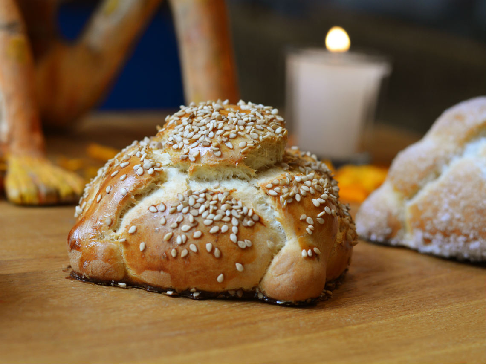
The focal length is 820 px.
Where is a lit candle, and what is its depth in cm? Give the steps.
Location: (332, 96)
Edge pixels: (328, 158), (338, 27)
Size in pixels = √((338 − 328)² + (158 − 27)²) = 131 px
Real size ≈ 7.3 cm
Distance = focal length × real size / size in pixels = 820 × 7.3 / 131 = 45.7 cm
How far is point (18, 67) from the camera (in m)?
0.400
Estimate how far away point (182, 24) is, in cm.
42.4
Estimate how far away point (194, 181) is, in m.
0.290
